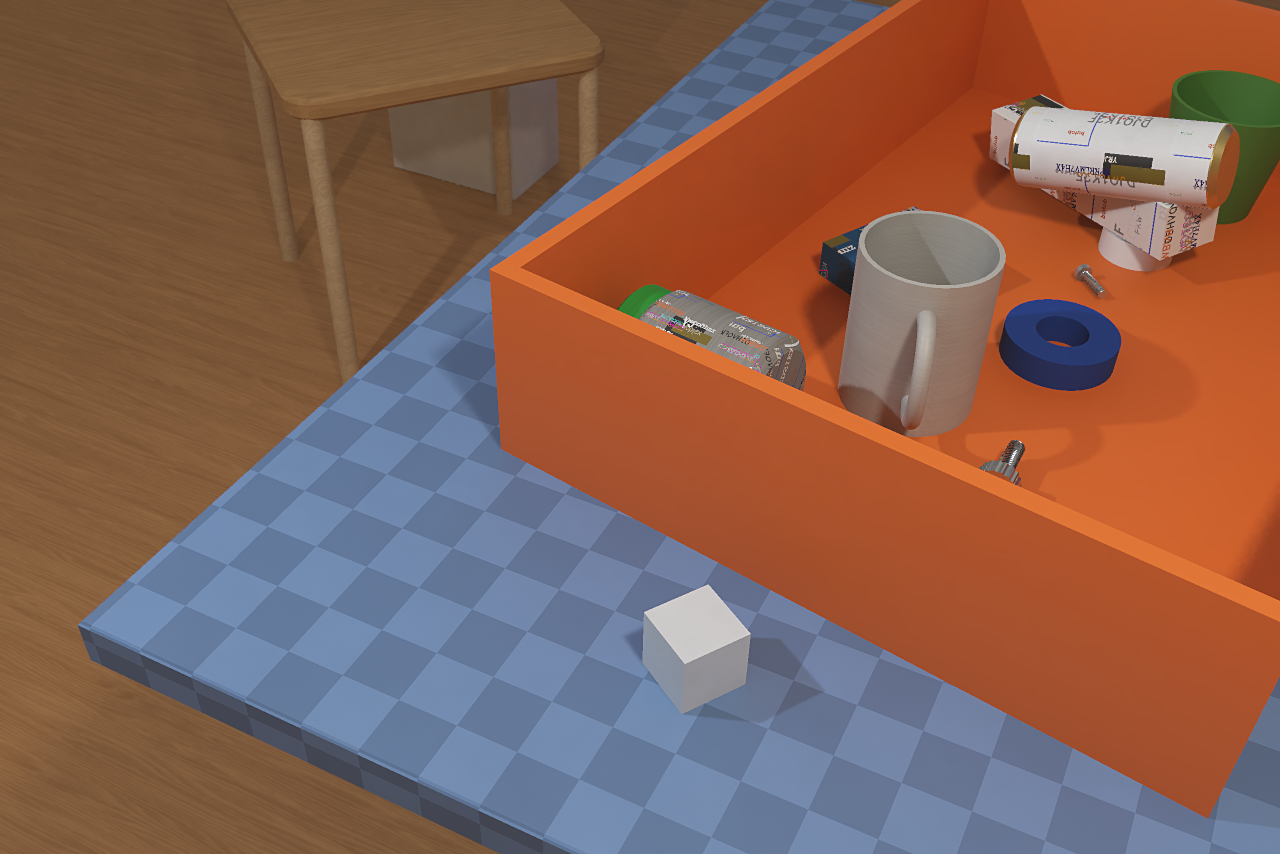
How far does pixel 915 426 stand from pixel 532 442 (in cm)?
20.8

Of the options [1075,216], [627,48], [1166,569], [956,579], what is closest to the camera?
[1166,569]

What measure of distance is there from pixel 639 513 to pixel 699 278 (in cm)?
20.1

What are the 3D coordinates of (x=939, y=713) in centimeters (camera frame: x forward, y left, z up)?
(60.9, -13.8, -13.2)

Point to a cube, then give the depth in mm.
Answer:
(695, 648), 591 mm

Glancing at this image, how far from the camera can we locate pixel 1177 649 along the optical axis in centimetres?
53.1

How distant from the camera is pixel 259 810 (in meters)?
1.39

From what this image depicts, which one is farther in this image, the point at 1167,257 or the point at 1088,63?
the point at 1088,63

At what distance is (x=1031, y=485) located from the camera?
0.73m

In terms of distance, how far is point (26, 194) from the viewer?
234.9 centimetres

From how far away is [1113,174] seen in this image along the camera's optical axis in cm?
84.3

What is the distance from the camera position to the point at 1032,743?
597 mm

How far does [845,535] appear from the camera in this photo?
613 mm

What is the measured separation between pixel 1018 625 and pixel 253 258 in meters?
1.85

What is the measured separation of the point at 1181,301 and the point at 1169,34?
24.8cm

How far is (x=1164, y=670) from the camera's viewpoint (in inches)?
21.29

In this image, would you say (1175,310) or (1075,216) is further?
(1075,216)

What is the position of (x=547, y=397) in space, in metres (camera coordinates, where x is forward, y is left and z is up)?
(0.696, 0.049, 0.016)
